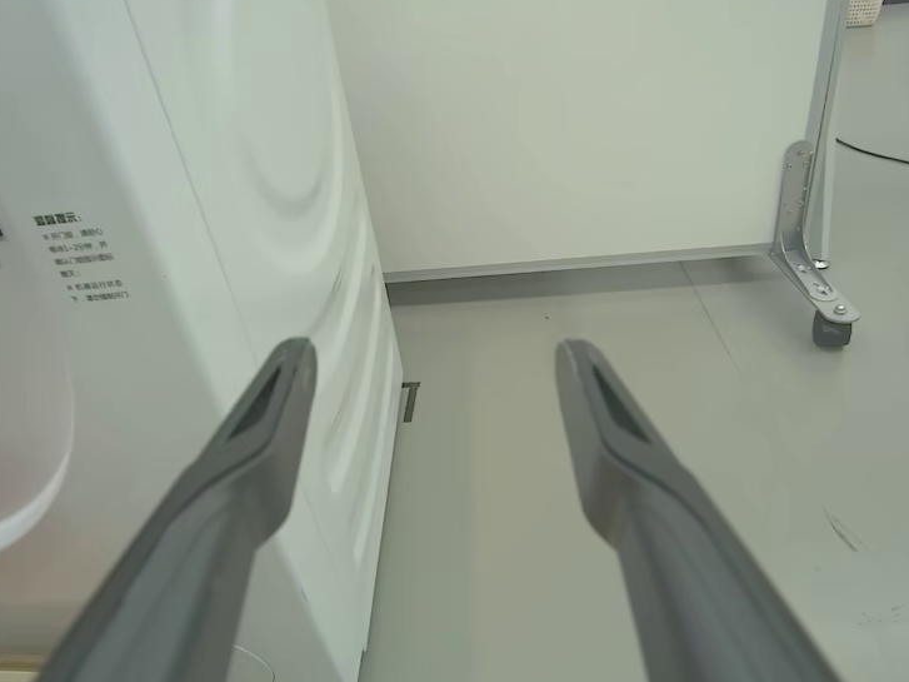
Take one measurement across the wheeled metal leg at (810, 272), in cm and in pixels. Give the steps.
Physical span ≈ 26.0 cm
Edge pixels: (783, 170), (830, 346)
Apparent span = √((830 - 783)² + (346 - 170)²) = 182 px
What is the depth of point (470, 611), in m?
0.604
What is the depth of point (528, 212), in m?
0.929
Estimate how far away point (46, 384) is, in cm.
35.0
